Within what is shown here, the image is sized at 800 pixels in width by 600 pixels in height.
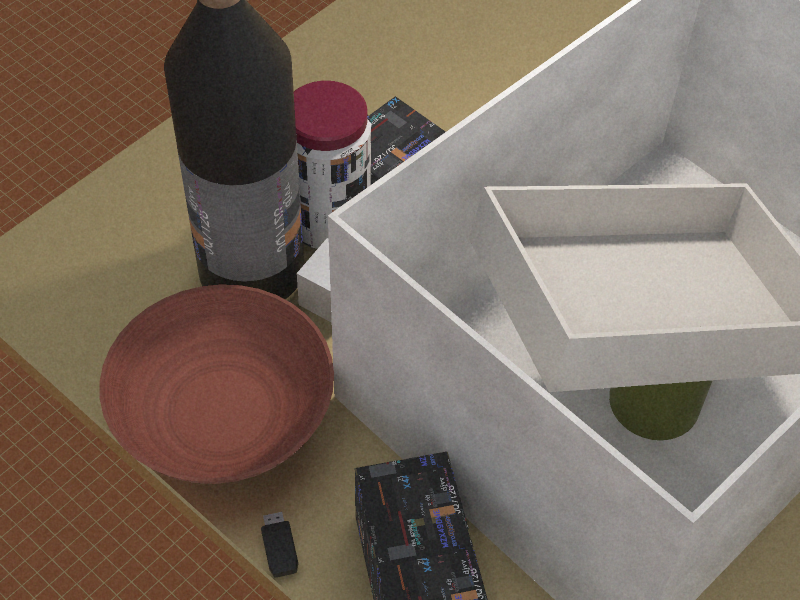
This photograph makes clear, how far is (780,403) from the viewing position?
1.03 metres

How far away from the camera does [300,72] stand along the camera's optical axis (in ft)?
4.07

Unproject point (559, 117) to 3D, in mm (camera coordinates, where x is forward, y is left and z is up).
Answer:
(1004, -121, 138)

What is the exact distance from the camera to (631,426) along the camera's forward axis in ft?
3.31

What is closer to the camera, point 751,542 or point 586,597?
point 586,597

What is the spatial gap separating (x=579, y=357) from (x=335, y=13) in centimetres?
58.1

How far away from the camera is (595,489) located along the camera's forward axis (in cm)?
79.3

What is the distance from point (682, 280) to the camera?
966 millimetres

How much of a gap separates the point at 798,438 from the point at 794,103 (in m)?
0.34

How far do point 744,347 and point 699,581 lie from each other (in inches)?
6.37

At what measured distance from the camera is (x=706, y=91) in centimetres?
111.4

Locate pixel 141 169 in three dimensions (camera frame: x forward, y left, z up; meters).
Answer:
(1.165, 0.227, 0.115)

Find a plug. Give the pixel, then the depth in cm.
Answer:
(279, 545), 94.6 cm

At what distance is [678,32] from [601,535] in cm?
44.8

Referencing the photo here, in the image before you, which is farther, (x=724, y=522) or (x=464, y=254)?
(x=464, y=254)

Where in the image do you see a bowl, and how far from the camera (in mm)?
(216,383), 1031 mm

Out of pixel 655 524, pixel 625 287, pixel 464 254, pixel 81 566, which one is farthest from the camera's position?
pixel 81 566

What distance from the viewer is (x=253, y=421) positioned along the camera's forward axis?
1011 millimetres

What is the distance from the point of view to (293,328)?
1.02 meters
